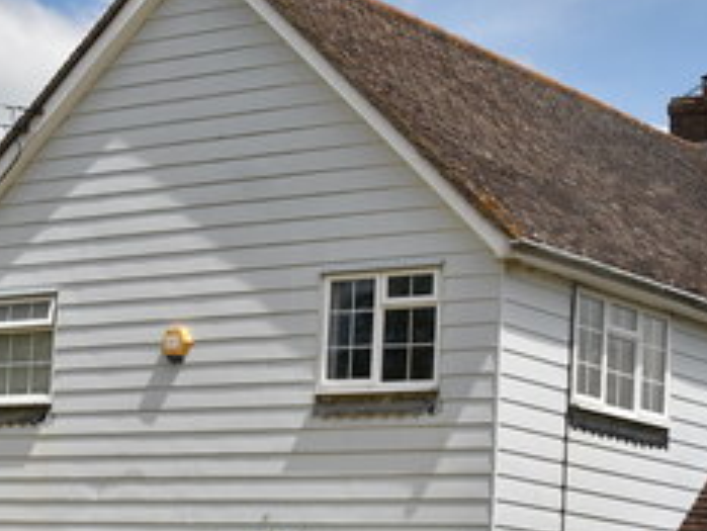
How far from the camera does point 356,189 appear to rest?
2199cm

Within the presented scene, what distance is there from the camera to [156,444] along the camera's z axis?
22901mm

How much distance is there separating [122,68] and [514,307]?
5.93 meters

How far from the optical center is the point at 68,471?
77.1 ft

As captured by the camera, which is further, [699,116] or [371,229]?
[699,116]

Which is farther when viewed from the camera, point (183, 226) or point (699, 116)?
point (699, 116)

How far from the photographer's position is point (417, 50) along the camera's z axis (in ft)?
83.2

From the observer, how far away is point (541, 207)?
22.2m

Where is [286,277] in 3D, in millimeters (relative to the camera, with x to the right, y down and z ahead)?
(-719, 130, 22336)

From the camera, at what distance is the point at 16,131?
80.1 ft

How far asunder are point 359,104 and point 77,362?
466cm

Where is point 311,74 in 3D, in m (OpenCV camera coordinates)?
(-0.46, -2.06, 22.51)

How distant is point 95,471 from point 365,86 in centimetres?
540

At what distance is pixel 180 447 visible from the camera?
22718 millimetres

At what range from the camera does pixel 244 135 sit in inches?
904

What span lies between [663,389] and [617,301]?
138 centimetres

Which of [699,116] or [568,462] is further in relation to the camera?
[699,116]

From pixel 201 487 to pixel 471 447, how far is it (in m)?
3.40

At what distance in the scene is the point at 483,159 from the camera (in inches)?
890

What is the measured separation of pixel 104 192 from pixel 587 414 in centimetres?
614

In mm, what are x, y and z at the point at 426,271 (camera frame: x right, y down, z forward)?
(742, 64, 21432)
